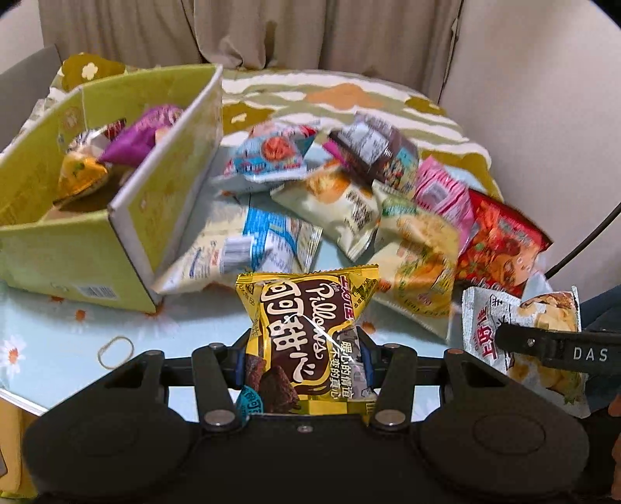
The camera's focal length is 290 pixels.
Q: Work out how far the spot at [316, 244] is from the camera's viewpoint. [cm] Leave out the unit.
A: 28
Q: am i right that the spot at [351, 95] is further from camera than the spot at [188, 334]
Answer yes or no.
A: yes
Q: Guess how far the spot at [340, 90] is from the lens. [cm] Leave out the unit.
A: 93
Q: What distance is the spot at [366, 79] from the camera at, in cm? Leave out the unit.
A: 106
